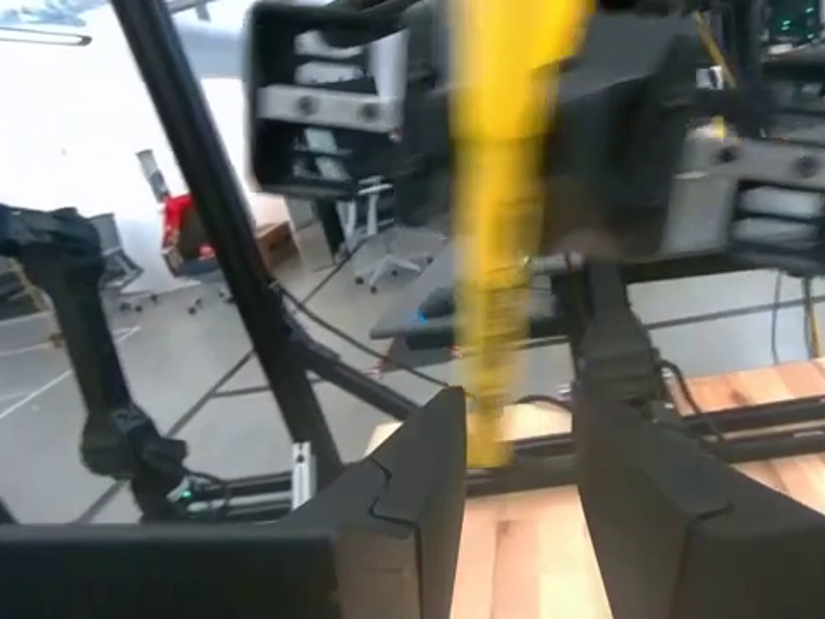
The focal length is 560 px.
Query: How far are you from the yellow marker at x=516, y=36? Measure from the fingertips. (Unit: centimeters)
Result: 6.6 centimeters
